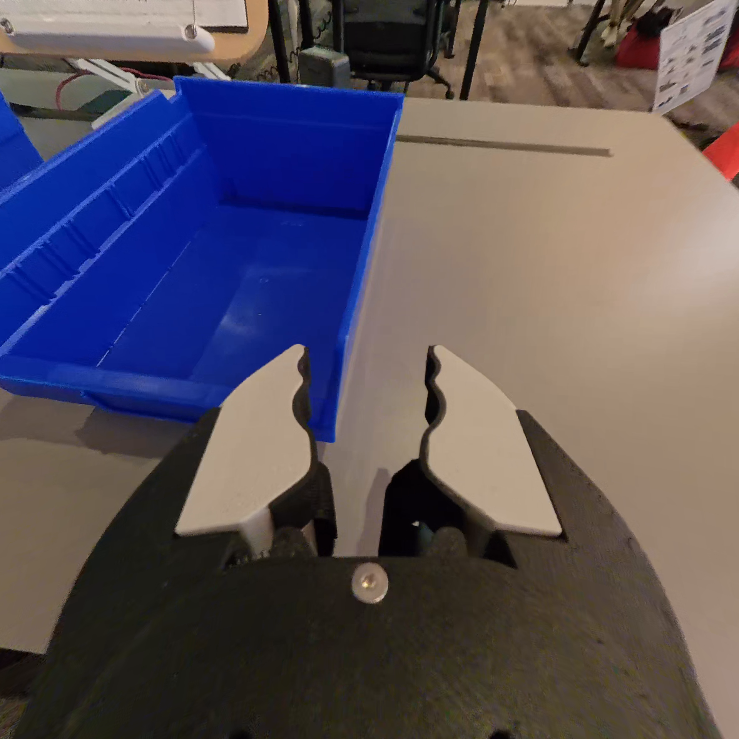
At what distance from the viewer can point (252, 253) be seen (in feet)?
1.002

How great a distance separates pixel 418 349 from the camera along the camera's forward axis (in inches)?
9.81

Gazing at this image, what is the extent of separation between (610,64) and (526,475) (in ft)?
15.516

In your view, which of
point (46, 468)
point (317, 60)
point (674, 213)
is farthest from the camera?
point (317, 60)

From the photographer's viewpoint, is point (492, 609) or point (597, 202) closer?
point (492, 609)

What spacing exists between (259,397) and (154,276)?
257 millimetres

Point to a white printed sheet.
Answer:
(688,52)

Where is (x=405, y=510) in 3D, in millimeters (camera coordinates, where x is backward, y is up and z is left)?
(-184, -84, -21)

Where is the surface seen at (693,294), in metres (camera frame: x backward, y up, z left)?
(-0.288, 0.070, -0.301)

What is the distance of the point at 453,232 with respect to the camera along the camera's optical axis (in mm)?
334

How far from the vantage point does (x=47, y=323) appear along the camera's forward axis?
0.647 feet

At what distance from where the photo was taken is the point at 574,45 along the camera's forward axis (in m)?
3.313

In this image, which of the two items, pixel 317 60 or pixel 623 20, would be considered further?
pixel 623 20

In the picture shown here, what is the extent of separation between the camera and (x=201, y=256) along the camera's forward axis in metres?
0.302

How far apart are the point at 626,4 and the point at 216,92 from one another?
4.862 meters

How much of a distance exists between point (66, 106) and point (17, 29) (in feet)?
0.707

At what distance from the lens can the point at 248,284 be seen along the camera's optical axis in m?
0.282

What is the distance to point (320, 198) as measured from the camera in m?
0.351
